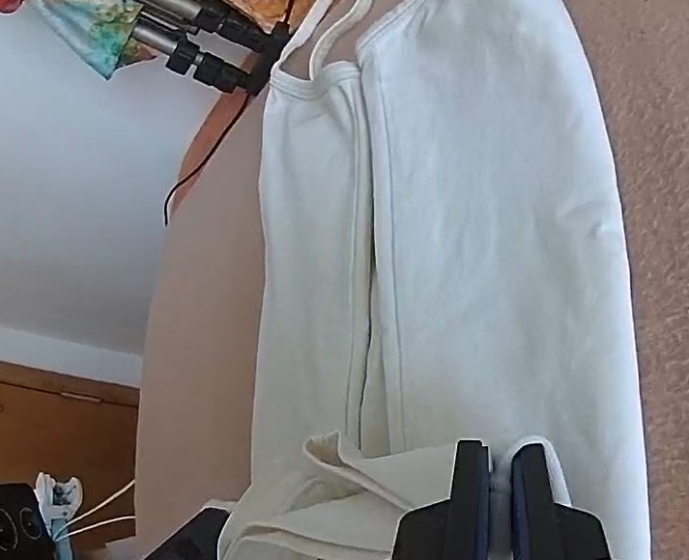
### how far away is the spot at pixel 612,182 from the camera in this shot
about 14.3cm

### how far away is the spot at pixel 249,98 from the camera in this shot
about 49.7cm

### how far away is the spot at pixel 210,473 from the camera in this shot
about 36.5cm

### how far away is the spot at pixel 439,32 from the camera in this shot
about 21.5cm

